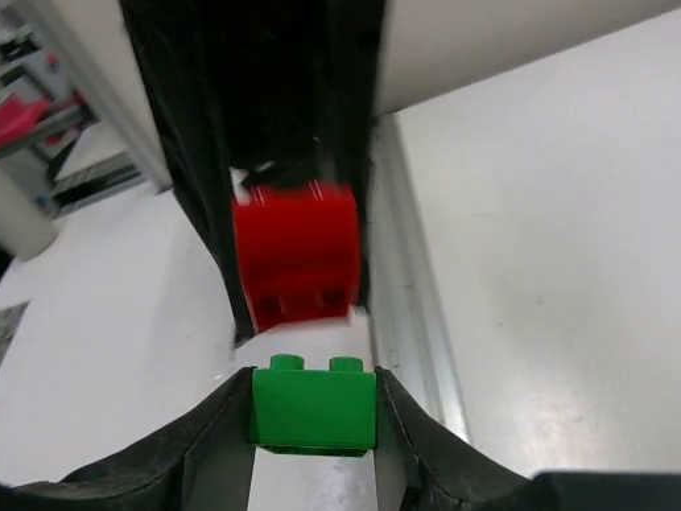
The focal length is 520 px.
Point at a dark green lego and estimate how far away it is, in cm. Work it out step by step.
Location: (310, 412)
Edge pixels: (312, 453), (314, 370)
Size in the image = sqrt((314 - 312)^2 + (453 - 370)^2) = 83 px
Actual size ≈ 2.1 cm
Depth = focal length * actual size / size in the image = 520 * 2.1 / 83 = 13.2 cm
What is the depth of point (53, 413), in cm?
58.8
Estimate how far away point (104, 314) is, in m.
0.673
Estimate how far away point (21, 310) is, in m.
0.763
